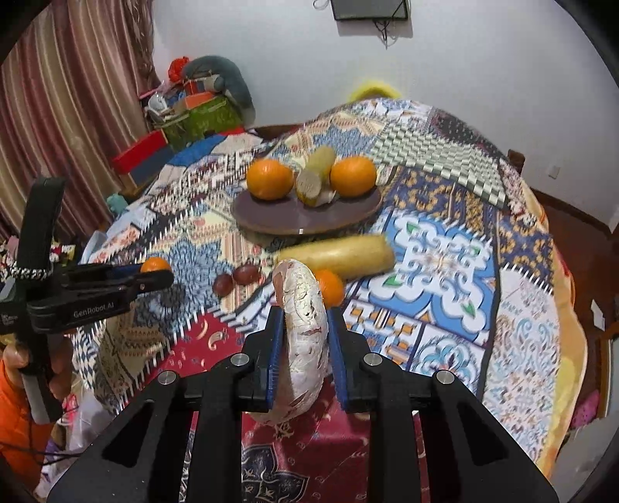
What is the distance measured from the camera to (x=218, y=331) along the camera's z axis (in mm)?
193

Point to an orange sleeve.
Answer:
[16, 406]

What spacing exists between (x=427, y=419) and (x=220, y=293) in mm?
202

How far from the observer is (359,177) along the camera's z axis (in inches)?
10.80

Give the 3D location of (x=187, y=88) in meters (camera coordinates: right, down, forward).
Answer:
(-0.789, -1.159, 1.205)

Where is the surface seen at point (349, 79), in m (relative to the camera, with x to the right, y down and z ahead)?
(0.275, -1.027, 1.091)

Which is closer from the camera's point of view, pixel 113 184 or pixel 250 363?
pixel 250 363

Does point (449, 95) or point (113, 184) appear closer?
point (449, 95)

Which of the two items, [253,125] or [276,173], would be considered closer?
[276,173]

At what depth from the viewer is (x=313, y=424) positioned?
128 millimetres

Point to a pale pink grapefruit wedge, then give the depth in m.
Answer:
[304,333], 0.110 m

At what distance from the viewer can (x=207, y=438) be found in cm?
4.2

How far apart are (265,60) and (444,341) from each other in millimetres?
1694

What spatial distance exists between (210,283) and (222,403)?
0.198 metres

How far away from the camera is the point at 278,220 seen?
28.5 centimetres

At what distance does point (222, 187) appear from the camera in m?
0.366

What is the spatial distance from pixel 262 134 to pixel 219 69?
82.3cm

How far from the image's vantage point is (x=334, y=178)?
11.35 inches

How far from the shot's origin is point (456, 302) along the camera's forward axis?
17.1 cm
